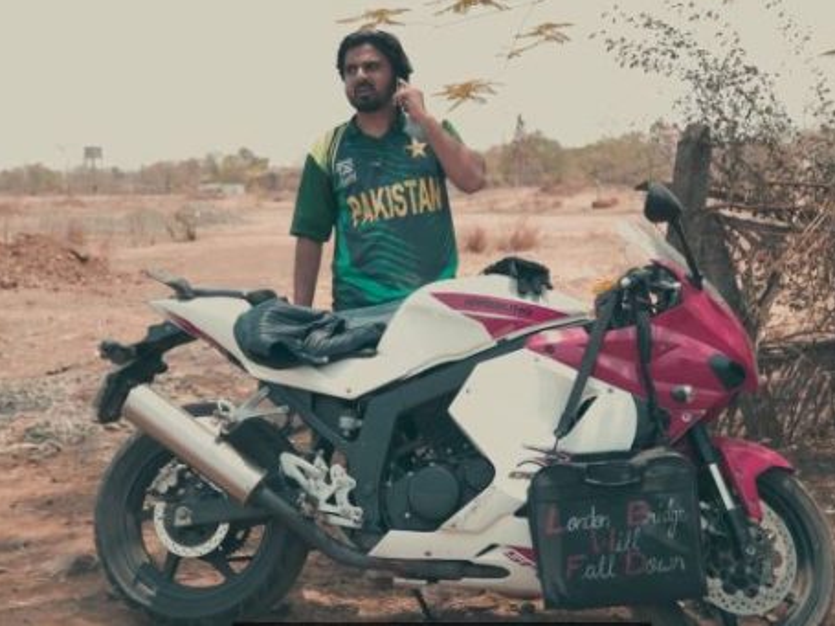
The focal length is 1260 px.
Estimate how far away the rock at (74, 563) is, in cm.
485.2
